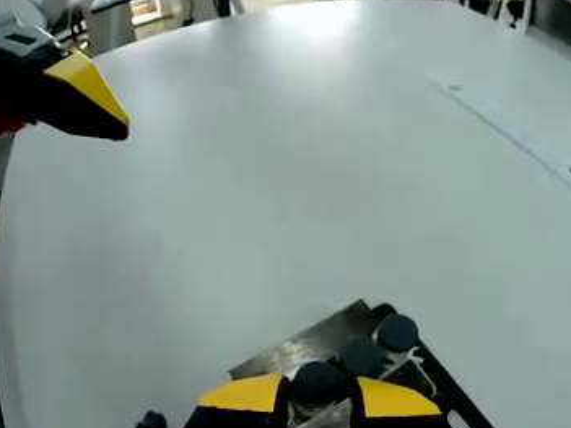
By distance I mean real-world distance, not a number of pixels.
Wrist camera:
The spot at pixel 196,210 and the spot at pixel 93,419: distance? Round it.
Approximately 18cm.

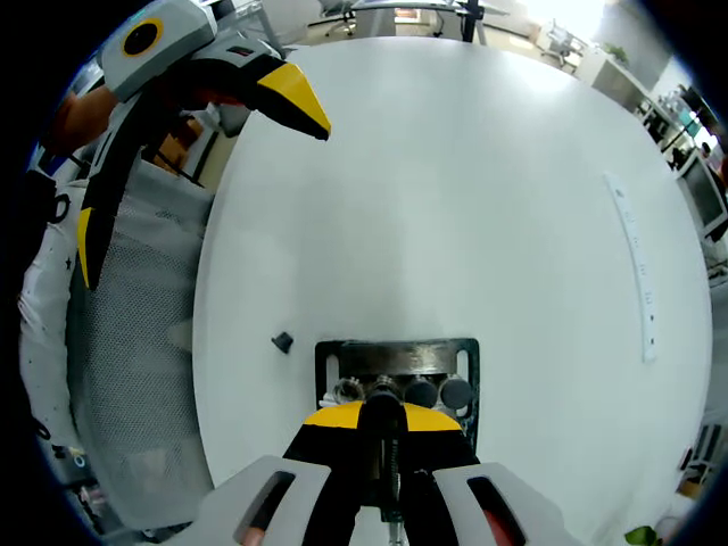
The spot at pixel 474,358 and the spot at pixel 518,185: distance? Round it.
Approximately 20cm.

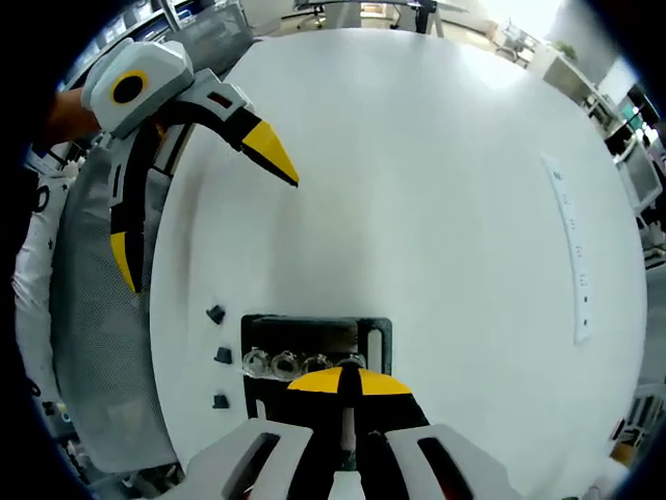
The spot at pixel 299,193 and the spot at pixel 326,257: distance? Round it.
Approximately 7cm.

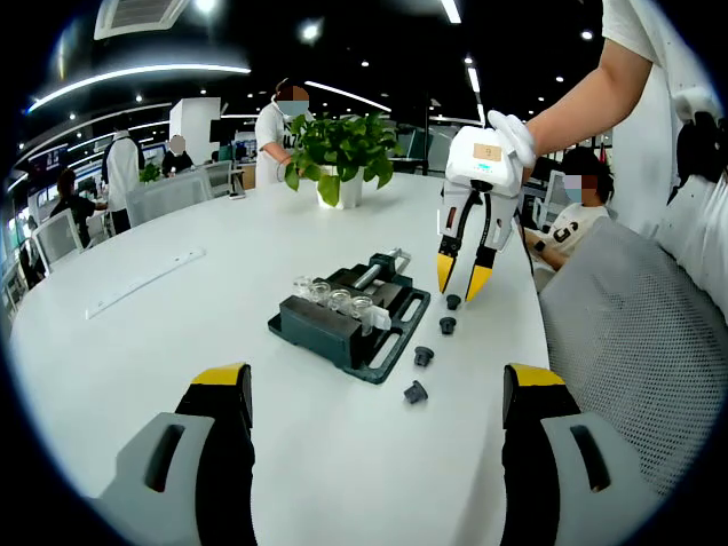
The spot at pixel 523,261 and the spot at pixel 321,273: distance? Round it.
Approximately 39cm.

